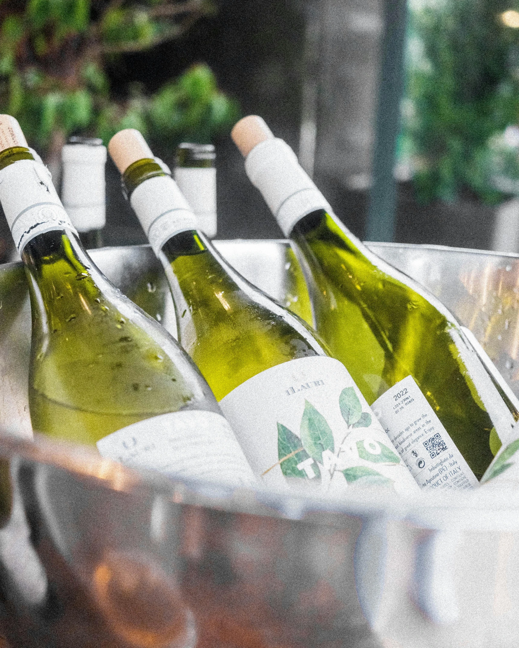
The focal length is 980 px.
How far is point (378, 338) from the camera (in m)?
0.676
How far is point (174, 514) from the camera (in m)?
0.364
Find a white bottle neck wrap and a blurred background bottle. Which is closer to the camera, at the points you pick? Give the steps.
White bottle neck wrap: pixel (283, 183), depth ≈ 62.6 cm
Blurred background bottle: pixel (84, 187), depth ≈ 70.3 cm
Comparison: 62.6 < 70.3
Closer: white bottle neck wrap
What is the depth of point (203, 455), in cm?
46.3
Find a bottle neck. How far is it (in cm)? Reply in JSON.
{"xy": [157, 202], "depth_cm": 58.8}
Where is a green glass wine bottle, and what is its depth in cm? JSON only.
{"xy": [256, 352], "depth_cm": 59.1}
